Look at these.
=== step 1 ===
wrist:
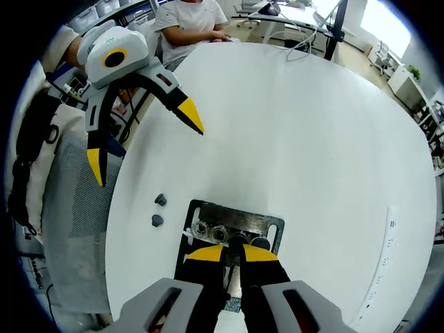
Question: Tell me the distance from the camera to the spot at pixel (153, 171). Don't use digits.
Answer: Twenty-four centimetres

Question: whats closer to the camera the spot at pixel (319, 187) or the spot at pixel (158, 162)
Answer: The spot at pixel (319, 187)

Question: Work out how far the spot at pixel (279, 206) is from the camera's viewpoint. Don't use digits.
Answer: Twenty centimetres

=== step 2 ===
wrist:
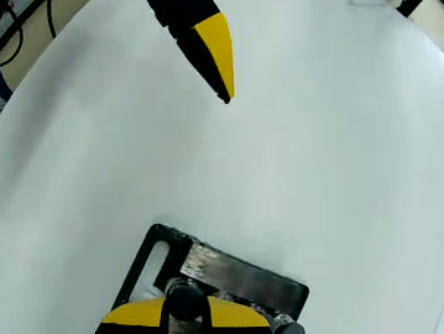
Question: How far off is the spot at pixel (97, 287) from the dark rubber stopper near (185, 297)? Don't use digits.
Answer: Nine centimetres

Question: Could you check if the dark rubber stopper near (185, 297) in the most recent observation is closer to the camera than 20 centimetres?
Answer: Yes

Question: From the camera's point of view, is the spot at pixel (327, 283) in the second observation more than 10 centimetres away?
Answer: Yes

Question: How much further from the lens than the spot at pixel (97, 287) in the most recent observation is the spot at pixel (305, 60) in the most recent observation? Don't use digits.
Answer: Ten centimetres

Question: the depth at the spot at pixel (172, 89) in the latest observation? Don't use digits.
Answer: Twenty-two centimetres

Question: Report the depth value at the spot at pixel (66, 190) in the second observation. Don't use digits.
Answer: Eighteen centimetres

